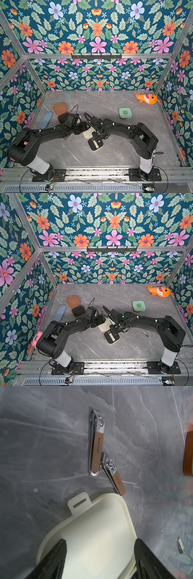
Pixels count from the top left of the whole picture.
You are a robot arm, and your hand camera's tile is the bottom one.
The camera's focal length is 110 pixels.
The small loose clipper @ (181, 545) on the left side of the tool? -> No
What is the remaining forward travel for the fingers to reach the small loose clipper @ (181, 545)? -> Approx. 14.3 cm
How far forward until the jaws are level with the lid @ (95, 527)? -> Approx. 2.5 cm
